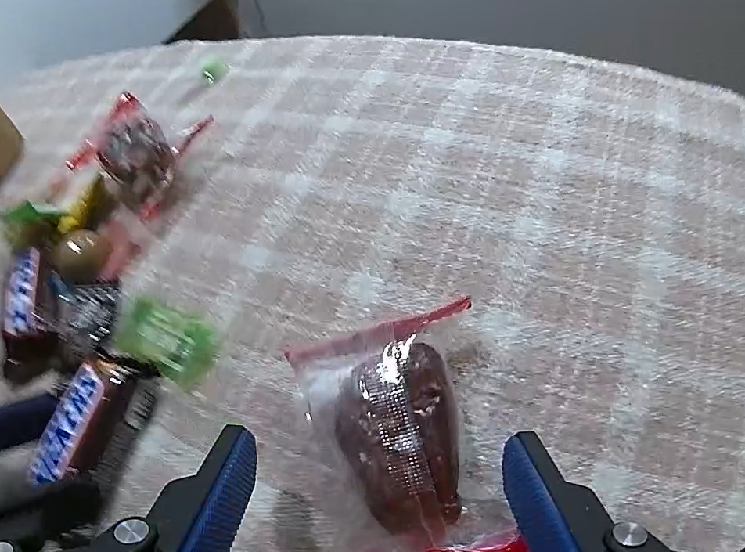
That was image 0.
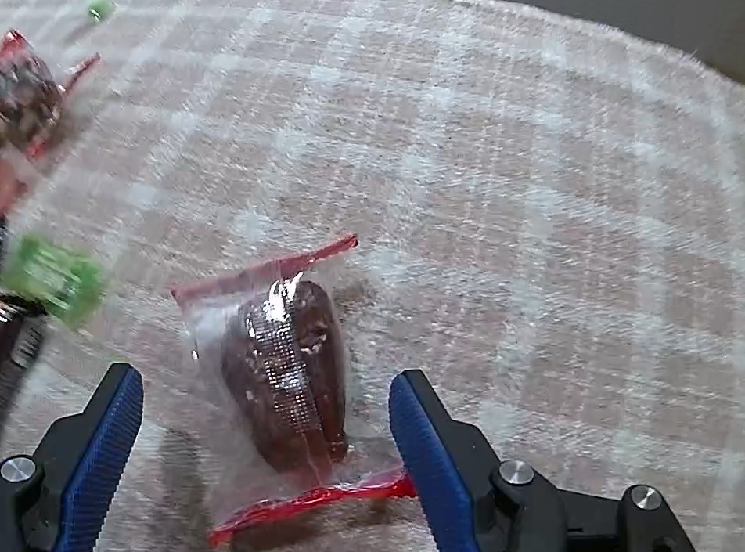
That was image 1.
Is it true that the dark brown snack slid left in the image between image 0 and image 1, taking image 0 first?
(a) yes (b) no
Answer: (a)
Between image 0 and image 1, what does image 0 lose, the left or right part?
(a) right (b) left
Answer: (a)
